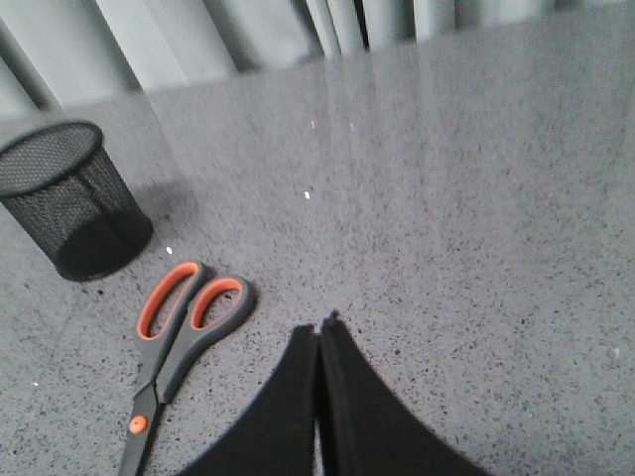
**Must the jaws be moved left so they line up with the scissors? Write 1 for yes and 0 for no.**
1

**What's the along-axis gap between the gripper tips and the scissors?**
160 mm.

